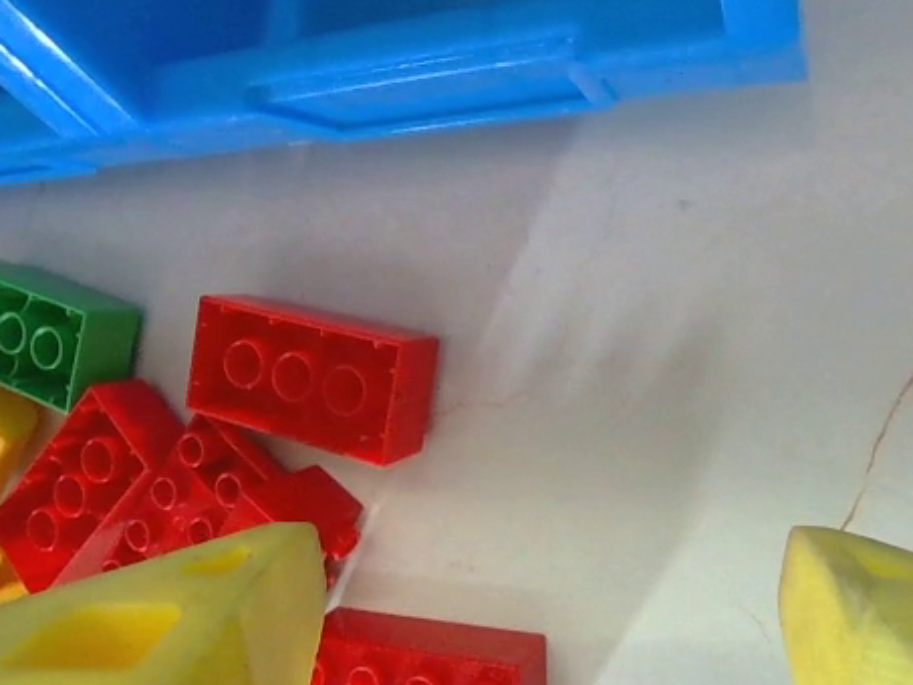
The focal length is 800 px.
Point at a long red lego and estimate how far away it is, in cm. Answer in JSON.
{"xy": [91, 472], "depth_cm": 22.9}
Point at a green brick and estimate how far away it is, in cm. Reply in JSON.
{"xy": [43, 335], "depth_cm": 23.6}
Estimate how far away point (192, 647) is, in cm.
6.4
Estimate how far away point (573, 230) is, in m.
0.20
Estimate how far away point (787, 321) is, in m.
0.18
